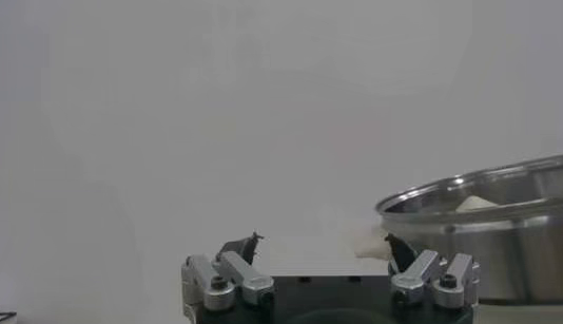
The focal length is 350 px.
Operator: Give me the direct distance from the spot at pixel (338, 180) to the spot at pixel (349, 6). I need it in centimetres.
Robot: Around 29.4 cm, point to point.
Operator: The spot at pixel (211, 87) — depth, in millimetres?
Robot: Approximately 567 mm.
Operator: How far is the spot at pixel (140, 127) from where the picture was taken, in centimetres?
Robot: Roughly 56.1 cm.
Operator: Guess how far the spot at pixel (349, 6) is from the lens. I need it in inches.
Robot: Around 22.9 in.
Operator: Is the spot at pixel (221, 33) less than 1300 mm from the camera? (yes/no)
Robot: yes
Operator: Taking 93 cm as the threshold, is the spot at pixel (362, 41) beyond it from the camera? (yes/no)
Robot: no
